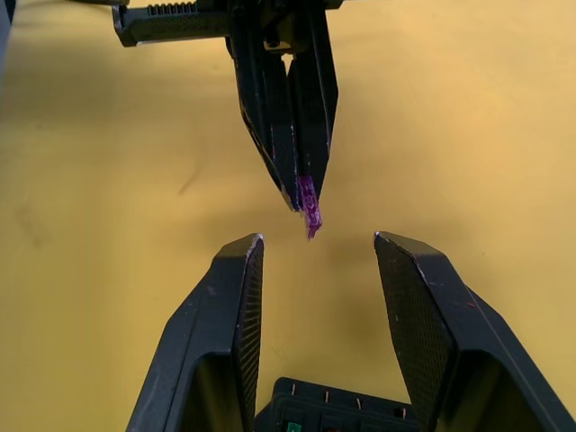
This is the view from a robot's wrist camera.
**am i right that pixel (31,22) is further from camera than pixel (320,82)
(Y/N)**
Y

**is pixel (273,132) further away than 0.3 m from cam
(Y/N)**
N

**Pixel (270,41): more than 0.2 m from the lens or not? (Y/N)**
N

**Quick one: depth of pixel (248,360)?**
0.070 m

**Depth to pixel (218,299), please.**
0.068 m

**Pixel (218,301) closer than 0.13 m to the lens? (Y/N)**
Y

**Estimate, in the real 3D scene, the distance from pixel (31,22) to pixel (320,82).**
0.267 m

